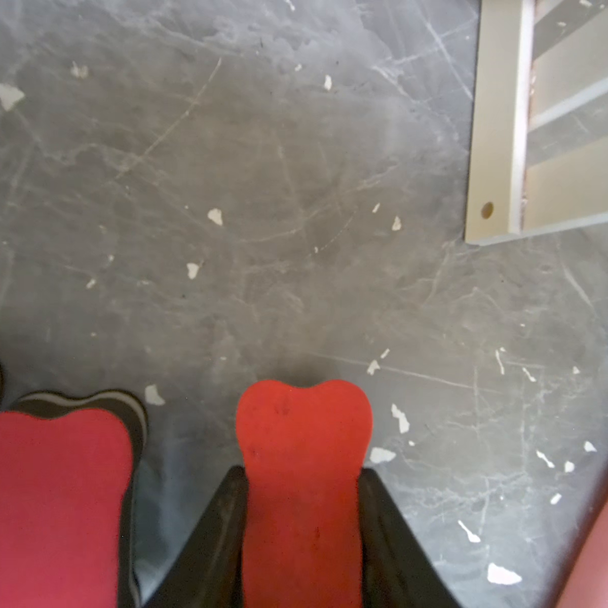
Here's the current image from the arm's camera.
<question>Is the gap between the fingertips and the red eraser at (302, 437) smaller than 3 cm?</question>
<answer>yes</answer>
